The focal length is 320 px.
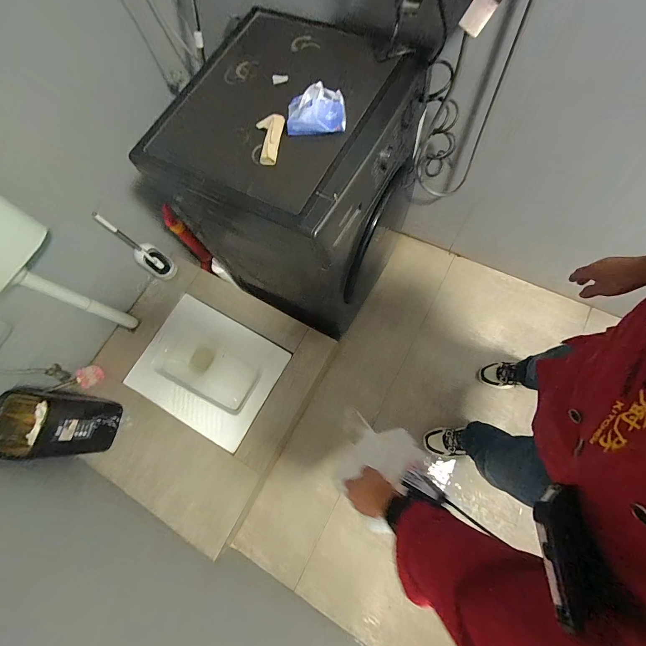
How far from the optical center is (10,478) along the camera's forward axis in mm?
1000

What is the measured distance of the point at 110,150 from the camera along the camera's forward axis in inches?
48.94

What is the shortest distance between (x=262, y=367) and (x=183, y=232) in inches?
25.24

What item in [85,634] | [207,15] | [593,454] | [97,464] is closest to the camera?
[593,454]

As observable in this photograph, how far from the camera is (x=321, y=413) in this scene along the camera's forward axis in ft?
4.30

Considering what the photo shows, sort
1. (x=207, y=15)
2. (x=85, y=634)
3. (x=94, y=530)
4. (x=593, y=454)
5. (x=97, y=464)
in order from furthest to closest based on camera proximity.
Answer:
(x=97, y=464) → (x=94, y=530) → (x=207, y=15) → (x=85, y=634) → (x=593, y=454)

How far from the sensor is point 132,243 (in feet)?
4.08

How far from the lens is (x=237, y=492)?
3.988ft

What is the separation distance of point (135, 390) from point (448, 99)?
1.53 metres

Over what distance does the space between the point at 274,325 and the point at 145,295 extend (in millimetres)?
659

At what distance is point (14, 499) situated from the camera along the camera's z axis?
3.221ft

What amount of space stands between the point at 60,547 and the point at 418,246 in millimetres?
1788

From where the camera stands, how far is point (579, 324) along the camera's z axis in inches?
52.82

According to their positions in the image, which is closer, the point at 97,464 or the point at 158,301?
the point at 97,464

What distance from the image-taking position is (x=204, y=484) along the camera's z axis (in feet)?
3.96

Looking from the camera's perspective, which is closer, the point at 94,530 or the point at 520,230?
the point at 94,530

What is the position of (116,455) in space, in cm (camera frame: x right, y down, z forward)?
(-82.6, 52.9, 126.6)

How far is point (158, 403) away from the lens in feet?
4.30

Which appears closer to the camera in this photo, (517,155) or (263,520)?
(517,155)

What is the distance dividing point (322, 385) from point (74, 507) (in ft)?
3.19

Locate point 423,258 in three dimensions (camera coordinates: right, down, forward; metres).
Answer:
(0.496, -0.319, 1.562)

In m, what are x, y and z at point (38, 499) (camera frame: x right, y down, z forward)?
(-0.932, 0.576, 1.035)

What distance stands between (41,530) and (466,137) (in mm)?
1805
